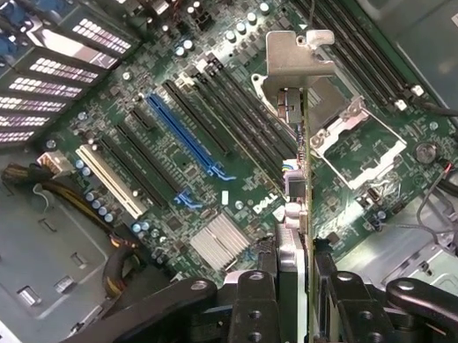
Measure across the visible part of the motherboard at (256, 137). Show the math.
True size: about 29.3 cm
Endpoints: (151, 22), (355, 246)
Size in the image = sqrt((355 - 151)^2 + (246 - 22)^2) = 303 px
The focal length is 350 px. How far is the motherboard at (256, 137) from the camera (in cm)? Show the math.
Distance = focal length * true size / size in the image = 350 * 29.3 / 303 = 33.8 cm
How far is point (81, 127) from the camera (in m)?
0.334
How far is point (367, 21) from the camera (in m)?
0.329
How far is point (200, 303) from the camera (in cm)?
9.7
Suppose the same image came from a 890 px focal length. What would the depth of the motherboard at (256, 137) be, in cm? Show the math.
Distance = focal length * true size / size in the image = 890 * 29.3 / 303 = 86.1 cm
